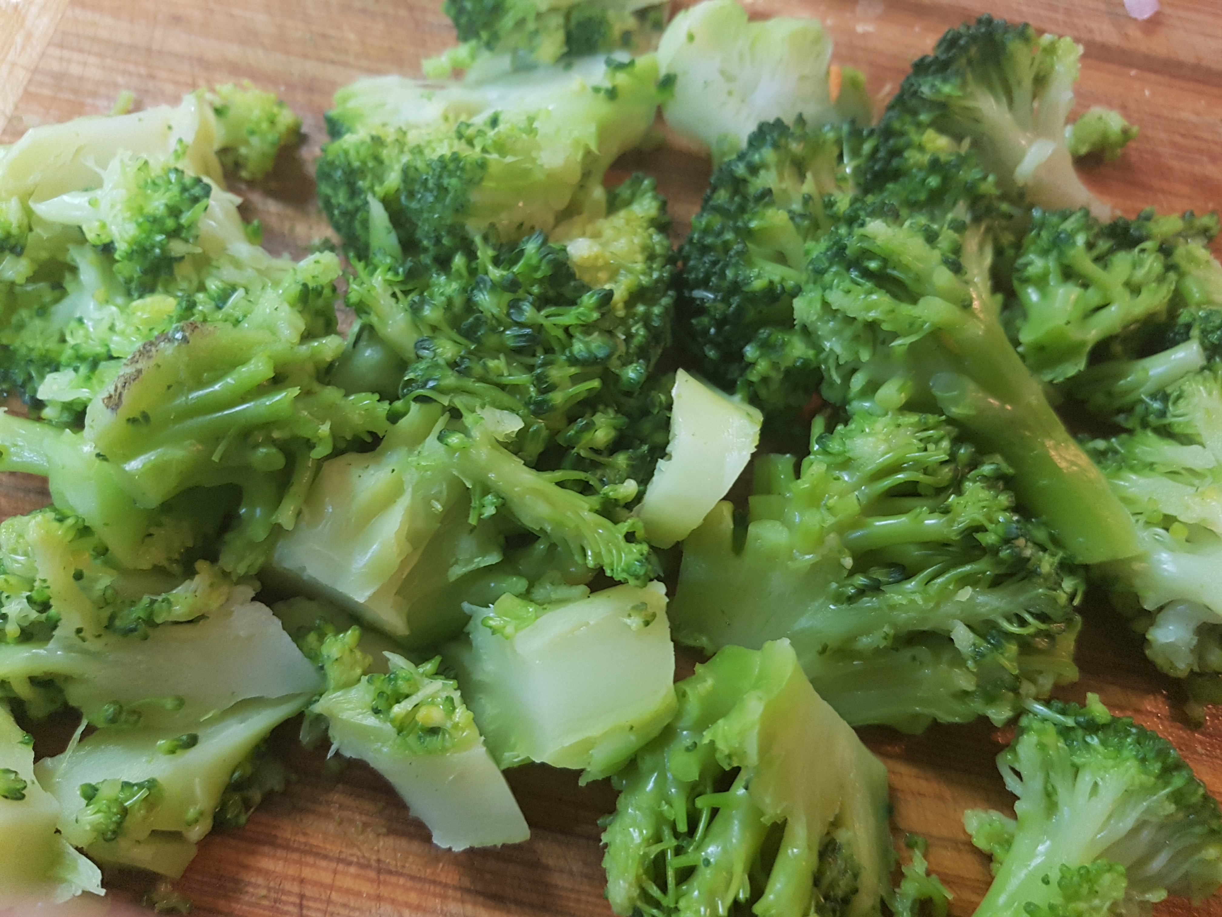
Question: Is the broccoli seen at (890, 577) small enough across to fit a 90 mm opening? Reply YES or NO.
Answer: YES

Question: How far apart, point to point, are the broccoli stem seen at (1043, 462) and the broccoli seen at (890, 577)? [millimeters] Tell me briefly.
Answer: Around 25 mm, point to point.

